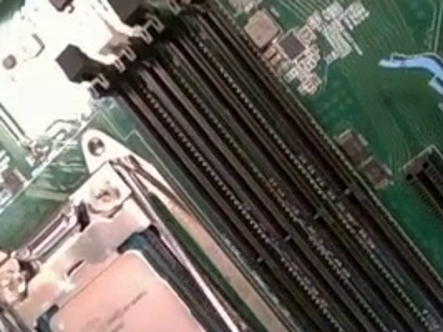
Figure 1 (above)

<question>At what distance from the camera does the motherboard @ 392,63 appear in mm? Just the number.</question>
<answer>145</answer>
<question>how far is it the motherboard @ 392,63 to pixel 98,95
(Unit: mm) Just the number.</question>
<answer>74</answer>
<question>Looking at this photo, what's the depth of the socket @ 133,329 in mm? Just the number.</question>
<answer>191</answer>
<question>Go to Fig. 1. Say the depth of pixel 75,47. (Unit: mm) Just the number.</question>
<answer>169</answer>
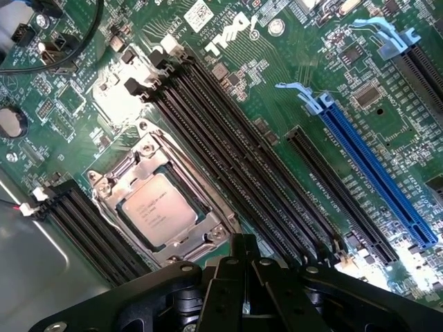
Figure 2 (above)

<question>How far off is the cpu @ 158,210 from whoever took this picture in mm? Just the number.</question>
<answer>176</answer>
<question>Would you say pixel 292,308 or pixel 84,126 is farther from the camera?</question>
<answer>pixel 84,126</answer>
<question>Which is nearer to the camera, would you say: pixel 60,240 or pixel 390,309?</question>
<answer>pixel 390,309</answer>
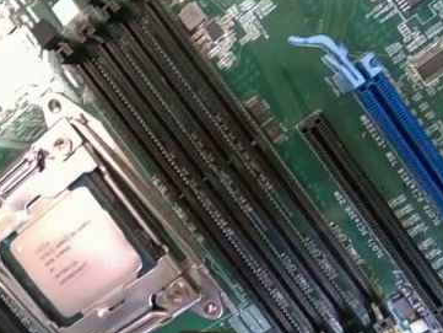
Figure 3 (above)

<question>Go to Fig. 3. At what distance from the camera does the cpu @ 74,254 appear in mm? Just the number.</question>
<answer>176</answer>
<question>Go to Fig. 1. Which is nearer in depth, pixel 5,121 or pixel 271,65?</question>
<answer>pixel 271,65</answer>
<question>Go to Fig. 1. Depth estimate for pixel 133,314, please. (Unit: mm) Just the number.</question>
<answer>190</answer>
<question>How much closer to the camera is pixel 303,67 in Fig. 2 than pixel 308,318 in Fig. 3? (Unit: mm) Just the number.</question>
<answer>34</answer>
